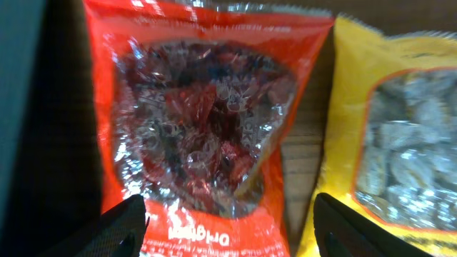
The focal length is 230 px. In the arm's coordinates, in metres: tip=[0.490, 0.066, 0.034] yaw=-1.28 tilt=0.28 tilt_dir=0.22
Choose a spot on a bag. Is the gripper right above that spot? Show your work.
Bag: at (389, 173)
Going straight down, the gripper lands at: (225, 200)
Offset right in the picture ≈ 0.077 m
Offset up in the picture ≈ 0.011 m
Picture right, in the arm's axes = (cos(yaw), sin(yaw)) = (cos(-1.28), sin(-1.28)) = (0.287, -0.958)
Picture up, in the arm's axes = (-sin(yaw), cos(yaw)) = (0.958, 0.287)
Move = offset right × picture right + offset up × picture up = 0.077 × (0.287, -0.958) + 0.011 × (0.958, 0.287) = (0.033, -0.071) m
New position = tip + move = (0.490, 0.066) + (0.033, -0.071) = (0.523, -0.005) m
Distance to move = √(0.033² + (-0.071)²) = 0.078 m
Lined up (within 0.02 m)? 0.078 ≥ 0.02, so no
